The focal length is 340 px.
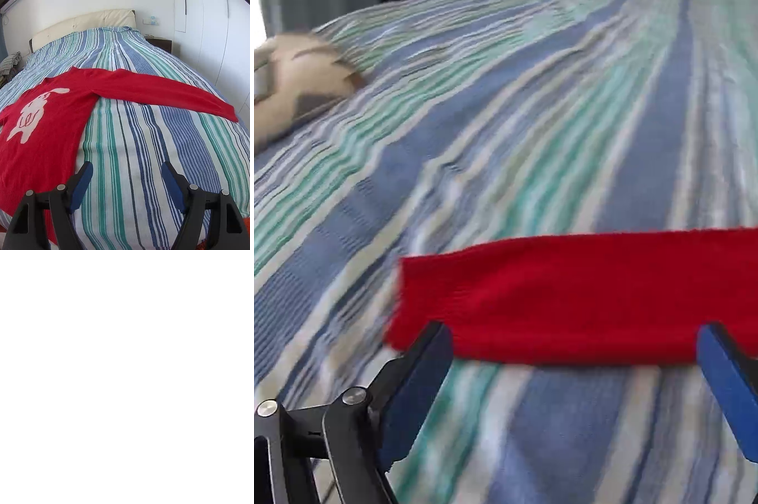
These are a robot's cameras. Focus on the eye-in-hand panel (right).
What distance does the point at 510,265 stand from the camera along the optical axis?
0.209 meters

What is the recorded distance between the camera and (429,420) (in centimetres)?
16.3

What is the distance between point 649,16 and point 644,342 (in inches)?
35.10

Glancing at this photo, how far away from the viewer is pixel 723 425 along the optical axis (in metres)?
0.142

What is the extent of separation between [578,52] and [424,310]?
0.457m

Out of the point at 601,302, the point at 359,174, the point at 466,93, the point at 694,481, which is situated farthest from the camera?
the point at 466,93

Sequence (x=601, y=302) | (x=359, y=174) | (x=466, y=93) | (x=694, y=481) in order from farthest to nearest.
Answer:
1. (x=466, y=93)
2. (x=359, y=174)
3. (x=601, y=302)
4. (x=694, y=481)

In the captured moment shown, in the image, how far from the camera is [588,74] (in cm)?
39.8

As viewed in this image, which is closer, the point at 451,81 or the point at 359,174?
the point at 359,174

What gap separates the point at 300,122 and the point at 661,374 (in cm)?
45.7

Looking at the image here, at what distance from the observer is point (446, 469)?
0.147m

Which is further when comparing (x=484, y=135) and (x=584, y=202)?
(x=484, y=135)

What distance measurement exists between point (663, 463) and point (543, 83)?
395 millimetres

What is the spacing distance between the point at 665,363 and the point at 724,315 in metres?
0.049

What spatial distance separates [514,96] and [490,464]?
1.131 ft

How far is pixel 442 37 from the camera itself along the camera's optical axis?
52.3cm

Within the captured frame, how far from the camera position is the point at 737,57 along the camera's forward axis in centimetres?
53.6

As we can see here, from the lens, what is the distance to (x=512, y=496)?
5.31 inches

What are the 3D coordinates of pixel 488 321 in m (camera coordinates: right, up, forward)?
(-0.010, -0.039, 0.189)

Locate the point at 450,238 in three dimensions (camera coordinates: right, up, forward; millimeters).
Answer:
(-39, 9, 239)

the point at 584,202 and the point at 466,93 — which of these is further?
the point at 466,93

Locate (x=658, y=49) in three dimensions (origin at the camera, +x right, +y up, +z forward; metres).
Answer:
(0.259, 0.367, 0.493)

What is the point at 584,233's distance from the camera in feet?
0.757
